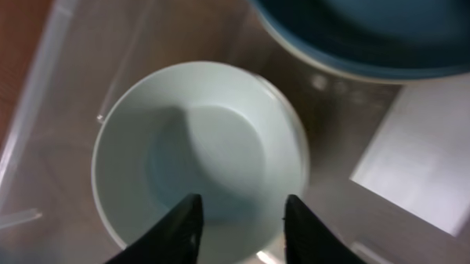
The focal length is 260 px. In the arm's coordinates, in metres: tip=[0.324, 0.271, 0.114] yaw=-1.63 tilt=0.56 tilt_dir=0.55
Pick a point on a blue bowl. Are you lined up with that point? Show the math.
Blue bowl: pixel (403, 31)
Going straight down, the gripper lands at: (290, 168)
Gap right in the image ≈ 0.072 m
Gap up in the image ≈ 0.088 m
Image right, in the arm's axes = (cos(yaw), sin(yaw)) = (cos(-1.63), sin(-1.63)) = (-0.059, -0.998)
Image up, in the arm's axes = (-sin(yaw), cos(yaw)) = (0.998, -0.059)
Move = gap right × image right + gap up × image up = 0.072 × (-0.059, -0.998) + 0.088 × (0.998, -0.059) = (0.084, -0.077) m
Target = tip + move = (0.324, 0.271) + (0.084, -0.077) = (0.408, 0.194) m
Length of the move = √(0.084² + (-0.077)²) = 0.114 m
Lined up (within 0.02 m)? 0.114 ≥ 0.02, so no
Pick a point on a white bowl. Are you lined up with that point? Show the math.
White bowl: pixel (194, 150)
Going straight down, the gripper lands at: (290, 168)
Gap right in the image ≈ -0.055 m
Gap up in the image ≈ 0.018 m
Image right, in the arm's axes = (cos(yaw), sin(yaw)) = (cos(-1.63), sin(-1.63)) = (-0.059, -0.998)
Image up, in the arm's axes = (-sin(yaw), cos(yaw)) = (0.998, -0.059)
Move = gap right × image right + gap up × image up = -0.055 × (-0.059, -0.998) + 0.018 × (0.998, -0.059) = (0.021, 0.054) m
Target = tip + move = (0.324, 0.271) + (0.021, 0.054) = (0.345, 0.325) m
Length of the move = √(0.021² + 0.054²) = 0.058 m
Lined up (within 0.02 m)? 0.058 ≥ 0.02, so no
